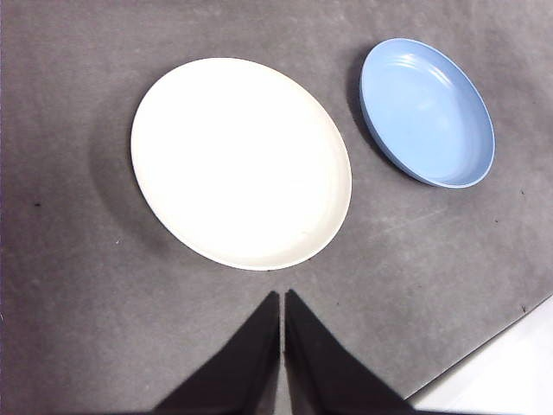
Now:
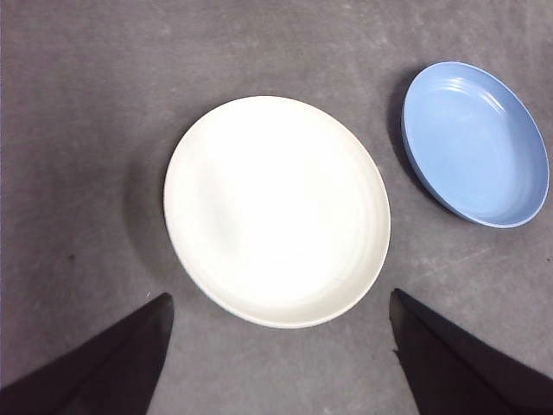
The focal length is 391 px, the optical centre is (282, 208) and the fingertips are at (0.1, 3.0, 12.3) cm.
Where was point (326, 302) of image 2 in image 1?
[293, 250]
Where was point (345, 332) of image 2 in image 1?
[311, 281]
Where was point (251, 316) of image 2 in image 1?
[221, 259]
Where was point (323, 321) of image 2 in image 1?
[291, 265]
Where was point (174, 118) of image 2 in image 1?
[138, 77]
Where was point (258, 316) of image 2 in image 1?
[231, 261]
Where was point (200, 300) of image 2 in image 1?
[171, 248]
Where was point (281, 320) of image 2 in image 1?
[253, 264]
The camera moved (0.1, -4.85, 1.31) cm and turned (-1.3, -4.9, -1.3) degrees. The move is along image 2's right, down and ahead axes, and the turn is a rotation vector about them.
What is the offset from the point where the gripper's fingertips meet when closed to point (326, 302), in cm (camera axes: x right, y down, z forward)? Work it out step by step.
Match in image 1: (293, 250)
Lens distortion: small
Corrected for the turn = (293, 250) rotated by (1.3, 4.9, 1.3) degrees = (326, 242)
Disparity in y = 242 - 302 = -60 px
Pixels from centre = 242 - 208 = 34 px
Depth = (focal length * move down - pixels from centre * move ahead) / disparity = (391 * (-4.85) - 34 * 1.31) / (-60) = (-1896.35 - 44.54) / (-60) = -1940.89 / (-60) = 32.3 cm
Right of the camera = (x - centre x) * depth / focal length = (326 - 282) * 32.3 / 391 = 3.6 cm
Down from the camera = (y - centre y) * depth / focal length = (302 - 208) * 32.3 / 391 = 7.8 cm
Offset = (right, down, depth) - fingertips = (3.6, 7.8, 32.3) - (0.1, 3.0, 12.3) = (3.5, 4.8, 20.0) cm
Would closing now pinch that exact spot? no
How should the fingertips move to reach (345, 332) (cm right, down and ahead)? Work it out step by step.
Match in image 1: (311, 281)
Lens distortion: small
Corrected for the turn = (311, 281) rotated by (1.3, 4.9, 1.3) degrees = (343, 274)
Disparity in y = 274 - 332 = -58 px
Pixels from centre = 274 - 208 = 66 px
Depth = (focal length * move down - pixels from centre * move ahead) / disparity = (391 * (-4.85) - 66 * 1.31) / (-58) = (-1896.35 - 86.46) / (-58) = -1982.81 / (-58) = 34.2 cm
Right of the camera = (x - centre x) * depth / focal length = (345 - 282) * 34.2 / 391 = 5.5 cm
Down from the camera = (y - centre y) * depth / focal length = (332 - 208) * 34.2 / 391 = 10.8 cm
Offset = (right, down, depth) - fingertips = (5.5, 10.8, 34.2) - (0.1, 3.0, 12.3) = (5.4, 7.8, 21.9) cm
Would closing now pinch that exact spot? no
